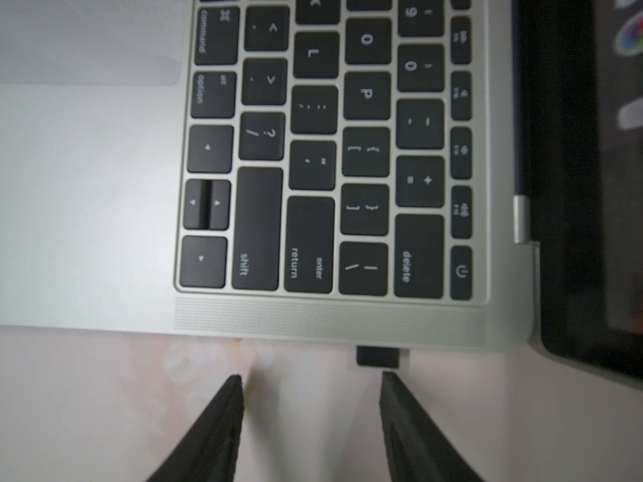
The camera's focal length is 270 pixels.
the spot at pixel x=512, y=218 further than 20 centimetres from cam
no

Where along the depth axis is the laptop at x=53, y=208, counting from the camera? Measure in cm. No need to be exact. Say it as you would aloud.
ten centimetres

